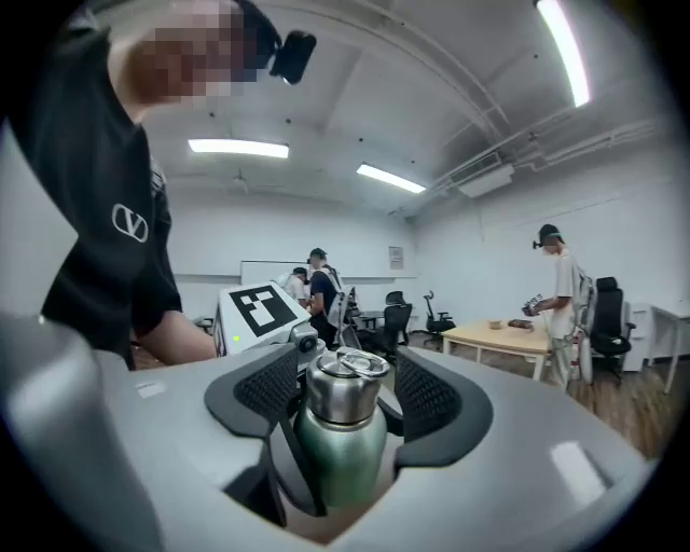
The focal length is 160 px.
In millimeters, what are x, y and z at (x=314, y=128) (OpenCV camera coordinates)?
(-420, -2039, 1895)

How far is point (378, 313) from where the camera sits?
10.863 ft

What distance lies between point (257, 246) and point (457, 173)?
3.758m

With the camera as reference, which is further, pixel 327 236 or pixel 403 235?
pixel 403 235

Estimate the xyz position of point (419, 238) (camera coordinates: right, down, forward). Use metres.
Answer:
(2.054, -0.836, 4.090)

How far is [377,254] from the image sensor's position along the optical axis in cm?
379.8

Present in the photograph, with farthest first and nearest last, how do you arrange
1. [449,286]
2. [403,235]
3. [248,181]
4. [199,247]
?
[403,235] > [449,286] > [248,181] > [199,247]

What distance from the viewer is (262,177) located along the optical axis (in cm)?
268.4

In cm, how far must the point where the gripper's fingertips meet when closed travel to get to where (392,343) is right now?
234.0

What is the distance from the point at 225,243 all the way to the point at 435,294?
183.16 inches

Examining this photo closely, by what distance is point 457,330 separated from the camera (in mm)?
1547

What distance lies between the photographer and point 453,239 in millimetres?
3180

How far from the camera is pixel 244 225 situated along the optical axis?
274.7 cm

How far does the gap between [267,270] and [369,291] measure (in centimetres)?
217.9

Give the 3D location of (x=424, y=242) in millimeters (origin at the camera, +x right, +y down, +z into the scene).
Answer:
(2112, -729, 3962)

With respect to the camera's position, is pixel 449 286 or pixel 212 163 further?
pixel 449 286

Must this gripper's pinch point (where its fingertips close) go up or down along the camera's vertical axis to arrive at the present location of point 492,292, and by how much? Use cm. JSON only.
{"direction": "down", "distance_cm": 37.1}

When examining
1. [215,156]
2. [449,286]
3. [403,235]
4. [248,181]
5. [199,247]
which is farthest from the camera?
[403,235]

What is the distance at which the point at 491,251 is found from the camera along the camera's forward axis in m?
2.409

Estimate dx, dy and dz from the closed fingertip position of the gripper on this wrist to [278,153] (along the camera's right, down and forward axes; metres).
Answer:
(-0.805, -1.515, 1.604)

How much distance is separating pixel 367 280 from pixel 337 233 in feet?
4.071

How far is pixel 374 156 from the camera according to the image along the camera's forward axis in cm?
247.8

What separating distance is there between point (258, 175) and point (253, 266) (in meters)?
1.738

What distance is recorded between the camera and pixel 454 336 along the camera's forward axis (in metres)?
1.399

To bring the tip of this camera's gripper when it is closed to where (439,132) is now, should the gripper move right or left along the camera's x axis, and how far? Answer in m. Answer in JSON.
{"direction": "right", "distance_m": 1.485}

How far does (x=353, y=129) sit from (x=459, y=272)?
131.40 inches

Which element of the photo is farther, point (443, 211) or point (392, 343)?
point (443, 211)
